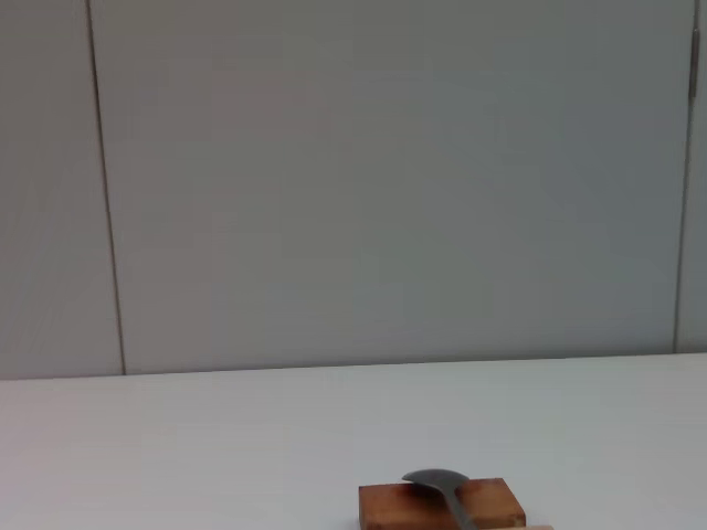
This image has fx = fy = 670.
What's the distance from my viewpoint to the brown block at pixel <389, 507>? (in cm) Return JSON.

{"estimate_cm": 25.6}

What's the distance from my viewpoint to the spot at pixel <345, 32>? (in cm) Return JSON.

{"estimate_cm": 43.8}

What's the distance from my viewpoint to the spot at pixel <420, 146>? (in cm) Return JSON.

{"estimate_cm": 45.7}

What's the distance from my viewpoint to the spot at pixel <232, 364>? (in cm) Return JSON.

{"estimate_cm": 48.3}

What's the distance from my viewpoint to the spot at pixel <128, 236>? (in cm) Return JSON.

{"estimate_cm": 45.8}

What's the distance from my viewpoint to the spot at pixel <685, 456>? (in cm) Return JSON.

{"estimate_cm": 33.1}

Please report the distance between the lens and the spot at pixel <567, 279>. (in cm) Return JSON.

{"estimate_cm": 48.5}

